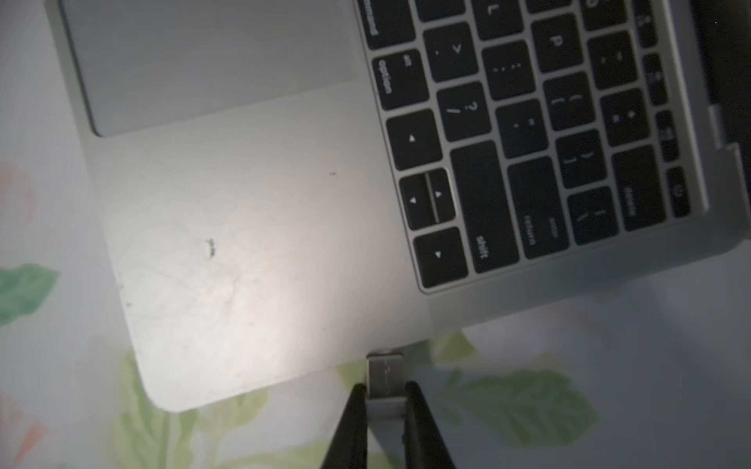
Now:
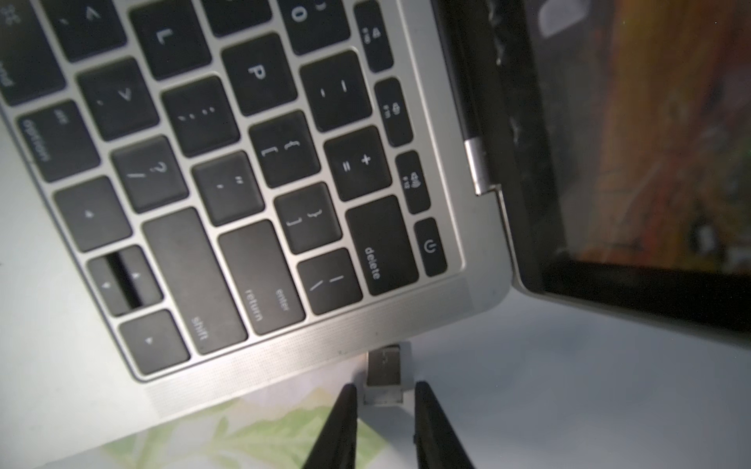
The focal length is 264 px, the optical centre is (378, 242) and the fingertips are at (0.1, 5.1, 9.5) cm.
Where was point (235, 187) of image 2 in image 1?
[527, 127]
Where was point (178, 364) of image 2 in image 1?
[456, 279]
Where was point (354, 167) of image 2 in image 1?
[622, 119]
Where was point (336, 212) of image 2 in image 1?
[603, 155]
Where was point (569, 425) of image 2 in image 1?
out of view
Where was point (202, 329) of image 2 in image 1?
[484, 248]
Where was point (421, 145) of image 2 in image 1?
[674, 106]
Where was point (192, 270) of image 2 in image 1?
[482, 194]
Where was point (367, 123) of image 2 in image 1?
[634, 85]
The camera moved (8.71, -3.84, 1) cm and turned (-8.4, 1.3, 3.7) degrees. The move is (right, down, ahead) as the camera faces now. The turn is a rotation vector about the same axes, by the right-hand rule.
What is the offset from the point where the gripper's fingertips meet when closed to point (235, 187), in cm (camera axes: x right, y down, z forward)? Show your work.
Match in image 1: (527, 127)
Lens distortion: small
Without the rotation = (527, 127) rotated by (8.4, -1.3, -3.7) degrees = (522, 69)
Shift in x = 522 - 235 = 287 px
Pixels from centre = 522 - 378 = 144 px
Depth = (focal length * move right - pixels from centre * move ahead) / shift = (264 * 8.71 - 144 * 1) / 287 = (2299.44 - 144) / 287 = 2155.44 / 287 = 7.5 cm
Right of the camera = (x - centre x) * depth / focal length = (235 - 378) * 7.5 / 264 = -4.1 cm
Down from the camera = (y - centre y) * depth / focal length = (187 - 242) * 7.5 / 264 = -1.6 cm
From the fingertips = (right, down, depth) - fingertips = (-4.1, -1.6, 7.5) - (0.1, 5.1, 9.5) = (-4.2, -6.7, -2.0) cm
Would closing now pinch that exact spot? no
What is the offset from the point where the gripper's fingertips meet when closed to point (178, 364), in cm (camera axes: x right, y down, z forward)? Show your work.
Match in image 1: (456, 279)
Lens distortion: small
Without the rotation = (456, 279) rotated by (8.4, -1.3, -3.7) degrees = (450, 235)
Shift in x = 450 - 178 = 272 px
Pixels from centre = 450 - 378 = 72 px
Depth = (focal length * move right - pixels from centre * move ahead) / shift = (264 * 8.71 - 72 * 1) / 272 = (2299.44 - 72) / 272 = 2227.44 / 272 = 8.2 cm
Right of the camera ~ -6.2 cm
Down from the camera ~ 3.5 cm
From the fingertips = (right, down, depth) - fingertips = (-6.2, 3.5, 8.2) - (0.1, 5.1, 9.5) = (-6.3, -1.6, -1.3) cm
Would closing now pinch that exact spot? no
